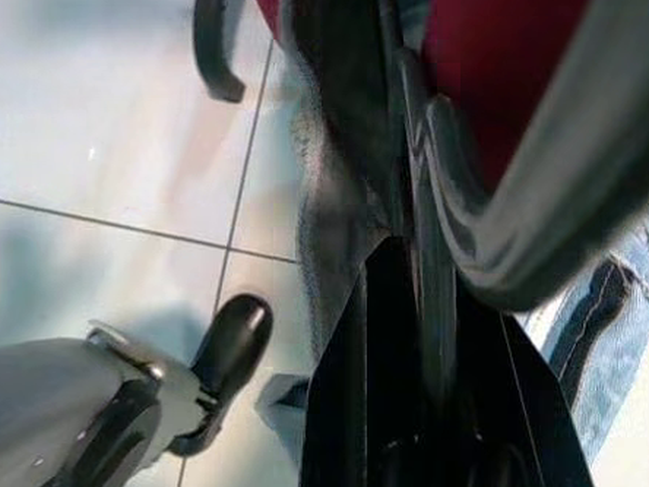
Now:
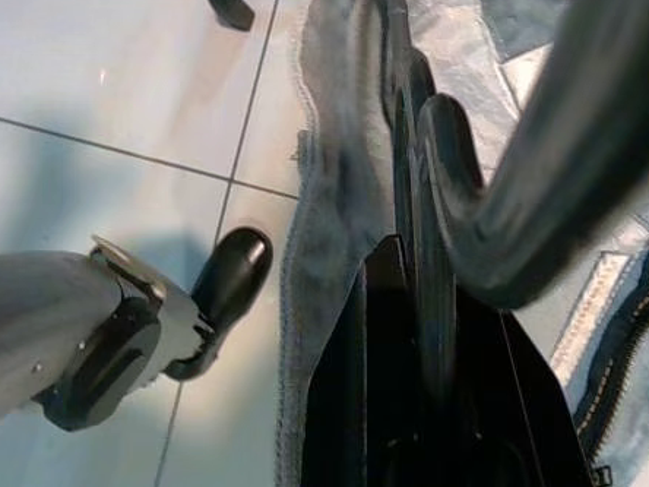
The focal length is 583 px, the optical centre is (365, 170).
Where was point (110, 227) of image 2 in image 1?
[108, 303]
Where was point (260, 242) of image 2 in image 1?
[260, 308]
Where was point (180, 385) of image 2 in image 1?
[184, 462]
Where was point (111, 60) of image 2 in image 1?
[106, 138]
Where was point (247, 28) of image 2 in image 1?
[239, 100]
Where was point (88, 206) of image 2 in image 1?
[85, 283]
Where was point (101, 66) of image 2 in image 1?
[96, 144]
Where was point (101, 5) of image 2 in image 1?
[96, 85]
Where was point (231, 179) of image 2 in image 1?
[228, 247]
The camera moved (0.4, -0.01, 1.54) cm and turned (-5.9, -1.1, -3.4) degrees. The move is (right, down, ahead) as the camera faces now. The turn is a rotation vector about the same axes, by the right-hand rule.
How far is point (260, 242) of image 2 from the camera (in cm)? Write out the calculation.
Same point in image 1: (260, 308)
Lens distortion: small
With the camera's turn undone = (260, 308) rotated by (5.9, 1.1, 3.4) degrees = (267, 240)
Disparity in x = 267 - 260 = 7 px, too small to triangulate
Depth by eye: about 64.7 cm
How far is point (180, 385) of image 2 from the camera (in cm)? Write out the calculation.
Same point in image 1: (184, 462)
Lens distortion: small
With the camera's turn undone = (184, 462) rotated by (5.9, 1.1, 3.4) degrees = (189, 379)
Disparity in x = 189 - 180 = 9 px, too small to triangulate
Depth by eye: about 66.1 cm
